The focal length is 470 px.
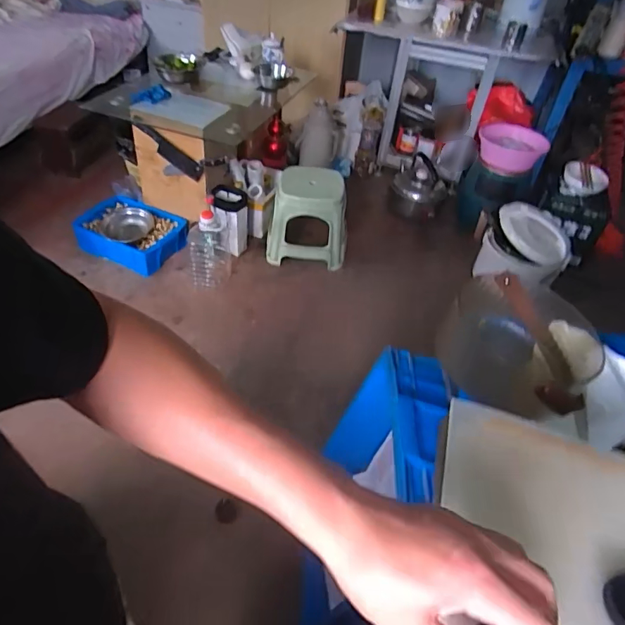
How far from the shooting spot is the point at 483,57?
1.718m

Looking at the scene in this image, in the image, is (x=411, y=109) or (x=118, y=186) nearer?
(x=118, y=186)

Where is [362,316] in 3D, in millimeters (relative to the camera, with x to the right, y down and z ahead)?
(178, 4, 1734)

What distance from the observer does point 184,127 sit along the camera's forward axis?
1.466m

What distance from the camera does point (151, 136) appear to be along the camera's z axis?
154.4cm

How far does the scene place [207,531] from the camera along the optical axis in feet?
3.608

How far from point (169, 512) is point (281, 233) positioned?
3.202 ft

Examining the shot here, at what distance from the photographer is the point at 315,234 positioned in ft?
5.671

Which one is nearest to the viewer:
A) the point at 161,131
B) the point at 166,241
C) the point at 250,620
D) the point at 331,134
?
the point at 250,620

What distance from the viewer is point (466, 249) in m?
1.903

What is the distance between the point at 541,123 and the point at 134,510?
2.215m

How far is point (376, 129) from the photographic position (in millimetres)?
2162

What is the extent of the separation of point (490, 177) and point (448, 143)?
0.541m

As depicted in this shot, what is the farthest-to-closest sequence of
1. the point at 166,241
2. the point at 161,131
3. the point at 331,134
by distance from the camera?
the point at 331,134 → the point at 166,241 → the point at 161,131

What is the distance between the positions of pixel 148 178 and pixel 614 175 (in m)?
1.833

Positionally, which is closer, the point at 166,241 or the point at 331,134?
the point at 166,241

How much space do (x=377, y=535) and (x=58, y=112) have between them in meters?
2.371

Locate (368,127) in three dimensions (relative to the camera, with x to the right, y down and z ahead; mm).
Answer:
(270, -906, 2197)

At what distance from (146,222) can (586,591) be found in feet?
5.601

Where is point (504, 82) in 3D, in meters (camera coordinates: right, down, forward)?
(0.911, -1.102, 2.152)

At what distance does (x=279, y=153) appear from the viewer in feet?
6.858

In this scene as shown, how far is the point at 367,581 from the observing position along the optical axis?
30.0 cm

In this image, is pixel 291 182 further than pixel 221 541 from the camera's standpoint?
Yes
